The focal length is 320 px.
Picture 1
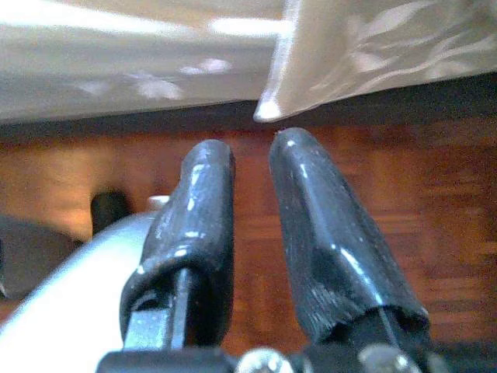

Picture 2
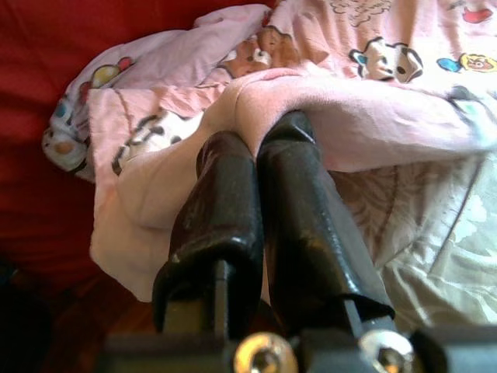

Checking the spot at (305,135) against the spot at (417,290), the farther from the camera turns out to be the spot at (417,290).
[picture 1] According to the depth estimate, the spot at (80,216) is 666 mm from the camera.
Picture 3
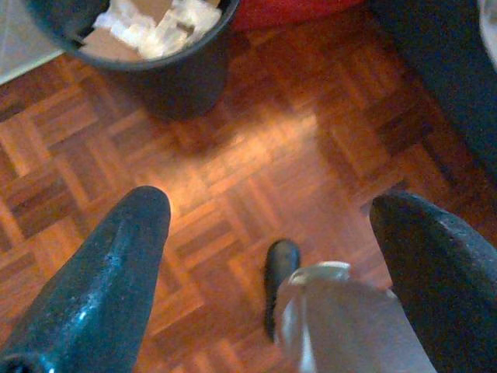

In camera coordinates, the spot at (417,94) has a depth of 680 mm.
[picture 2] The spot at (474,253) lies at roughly 385 mm from the camera.
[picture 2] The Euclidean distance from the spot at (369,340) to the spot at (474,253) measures 422 mm.
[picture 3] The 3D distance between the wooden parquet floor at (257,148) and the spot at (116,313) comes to 600 mm.
